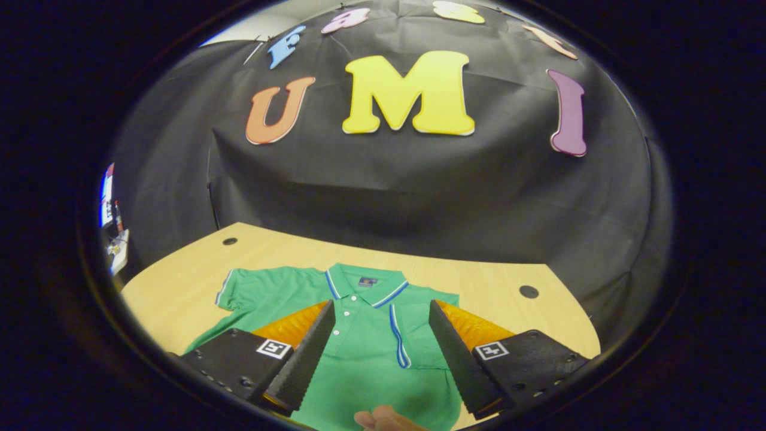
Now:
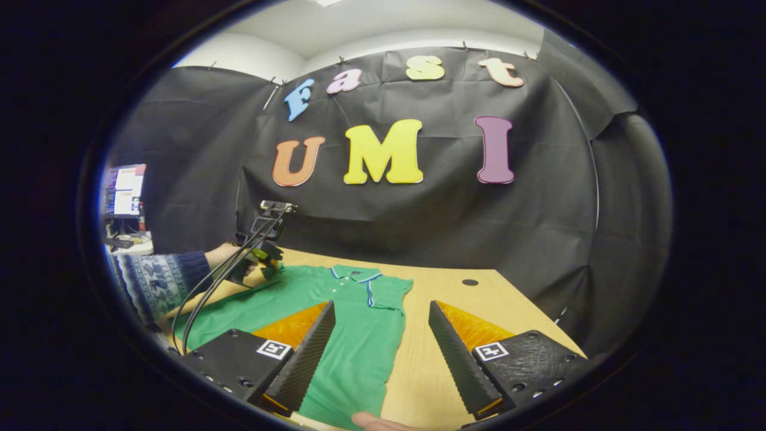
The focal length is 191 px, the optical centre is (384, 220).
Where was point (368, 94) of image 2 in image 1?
[380, 26]
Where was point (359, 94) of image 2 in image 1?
[367, 27]
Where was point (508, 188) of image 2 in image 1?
[578, 165]
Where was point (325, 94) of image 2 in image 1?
[318, 35]
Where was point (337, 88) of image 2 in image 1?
[336, 27]
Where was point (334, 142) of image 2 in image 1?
[328, 81]
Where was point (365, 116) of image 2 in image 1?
[377, 47]
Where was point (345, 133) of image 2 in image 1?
[345, 67]
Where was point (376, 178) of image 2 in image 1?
[394, 124]
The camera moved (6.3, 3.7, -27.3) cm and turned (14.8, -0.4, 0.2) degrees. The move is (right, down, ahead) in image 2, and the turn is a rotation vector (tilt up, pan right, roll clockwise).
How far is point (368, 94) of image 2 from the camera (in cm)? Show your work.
In image 1: (380, 26)
Lens distortion: too large to triangulate
Estimated depth ≈ 77.0 cm
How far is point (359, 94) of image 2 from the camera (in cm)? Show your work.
In image 1: (367, 27)
Lens distortion: too large to triangulate
Estimated depth ≈ 78.4 cm
